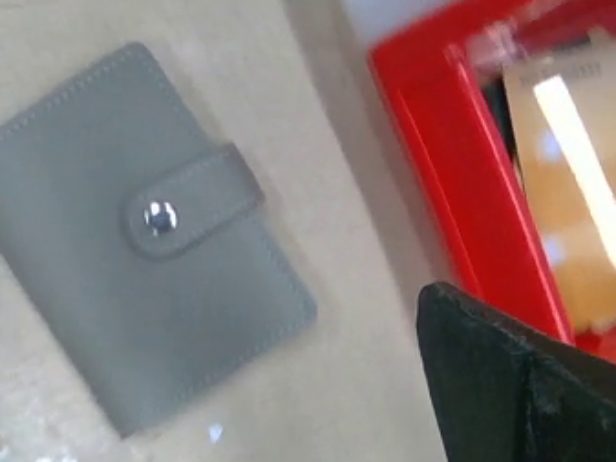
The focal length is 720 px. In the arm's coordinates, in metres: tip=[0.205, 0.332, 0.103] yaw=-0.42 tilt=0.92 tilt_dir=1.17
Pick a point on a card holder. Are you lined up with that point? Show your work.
Card holder: pixel (125, 220)
Spot straight below the gripper: (211, 276)
Gap right in the picture ≈ -0.028 m
Gap up in the picture ≈ 0.019 m
Picture right, in the arm's axes = (cos(yaw), sin(yaw)) = (cos(-0.42), sin(-0.42)) = (0.913, -0.408)
Picture up, in the arm's axes = (-sin(yaw), cos(yaw)) = (0.408, 0.913)
Move = gap right × picture right + gap up × picture up = -0.028 × (0.913, -0.408) + 0.019 × (0.408, 0.913) = (-0.018, 0.029) m
Goal = tip + move = (0.205, 0.332) + (-0.018, 0.029) = (0.187, 0.361) m
Distance to move = √((-0.018)² + 0.029²) = 0.034 m
Lined up (within 0.02 m)? 0.034 ≥ 0.02, so no
